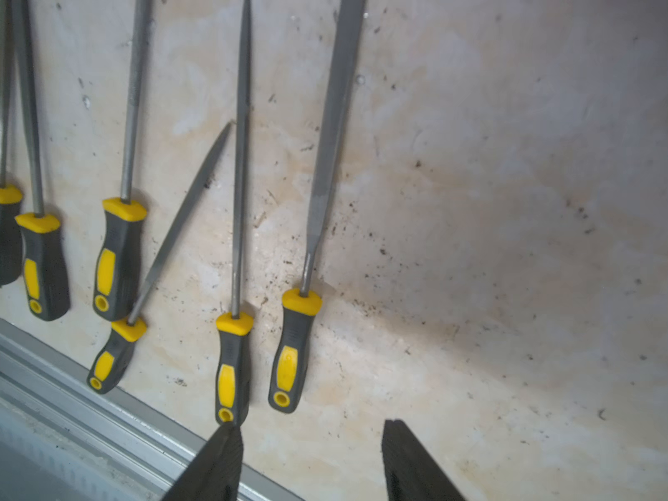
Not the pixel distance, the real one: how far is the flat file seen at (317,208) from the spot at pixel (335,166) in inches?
0.6 in.
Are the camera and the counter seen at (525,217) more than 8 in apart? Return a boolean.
False
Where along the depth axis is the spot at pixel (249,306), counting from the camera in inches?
5.3 in.
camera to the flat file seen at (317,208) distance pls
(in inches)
4.4 in.
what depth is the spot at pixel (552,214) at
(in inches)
3.8 in.
